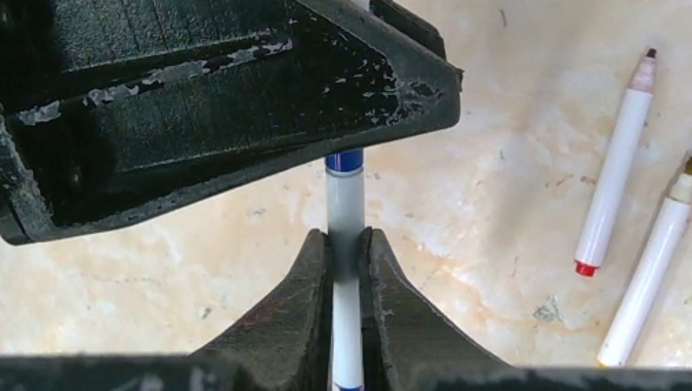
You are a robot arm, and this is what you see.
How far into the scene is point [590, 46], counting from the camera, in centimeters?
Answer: About 21.8 centimeters from the camera.
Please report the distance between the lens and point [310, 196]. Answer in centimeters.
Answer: Roughly 27.9 centimeters from the viewpoint.
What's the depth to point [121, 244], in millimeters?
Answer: 335 millimeters or so.
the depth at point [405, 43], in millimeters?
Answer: I'd estimate 106 millimeters.
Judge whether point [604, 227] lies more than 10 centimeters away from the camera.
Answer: yep
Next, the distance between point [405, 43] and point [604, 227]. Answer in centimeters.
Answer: Roughly 14.5 centimeters.
